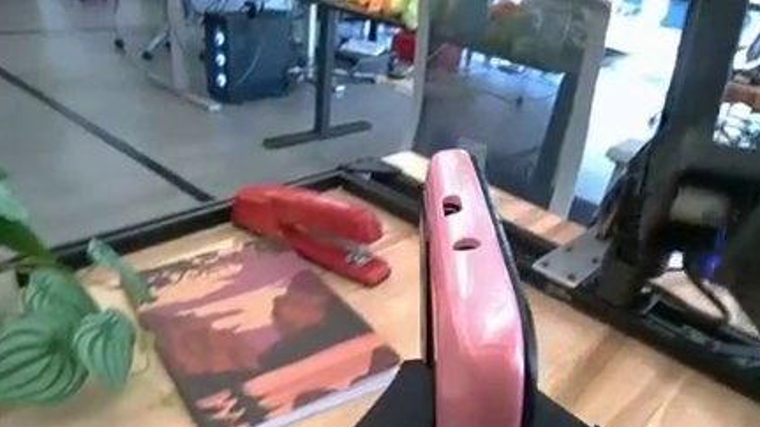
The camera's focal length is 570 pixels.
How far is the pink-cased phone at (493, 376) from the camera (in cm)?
7.6
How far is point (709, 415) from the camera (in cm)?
46.0
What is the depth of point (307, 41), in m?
3.726
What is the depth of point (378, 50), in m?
4.386
